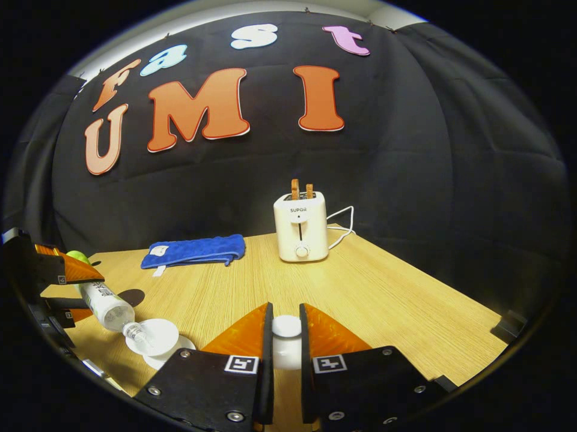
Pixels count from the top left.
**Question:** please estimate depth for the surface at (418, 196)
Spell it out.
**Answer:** fifty-seven centimetres

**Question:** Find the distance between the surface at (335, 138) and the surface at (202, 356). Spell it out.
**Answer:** seventy-two centimetres

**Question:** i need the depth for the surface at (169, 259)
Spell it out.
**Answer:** forty-eight centimetres

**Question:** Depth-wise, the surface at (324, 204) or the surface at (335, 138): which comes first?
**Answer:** the surface at (324, 204)

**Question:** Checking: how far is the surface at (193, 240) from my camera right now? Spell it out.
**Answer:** sixty-three centimetres

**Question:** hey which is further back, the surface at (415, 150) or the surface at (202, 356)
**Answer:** the surface at (415, 150)

